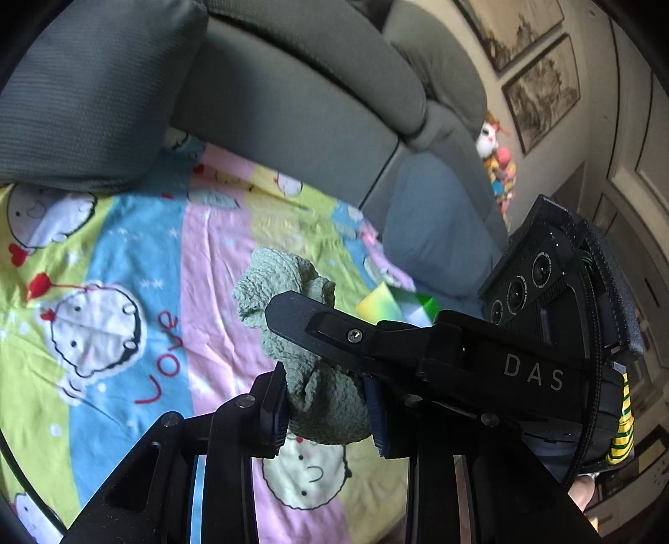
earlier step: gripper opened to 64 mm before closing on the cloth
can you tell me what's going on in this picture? a black gripper is holding a bunched-up cloth above a colourful striped cartoon sheet spread on a sofa, with framed pictures on the wall behind.
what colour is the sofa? dark grey
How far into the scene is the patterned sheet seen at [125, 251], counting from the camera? I'd estimate 9.0 in.
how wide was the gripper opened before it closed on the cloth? 64 mm
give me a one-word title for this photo gripping
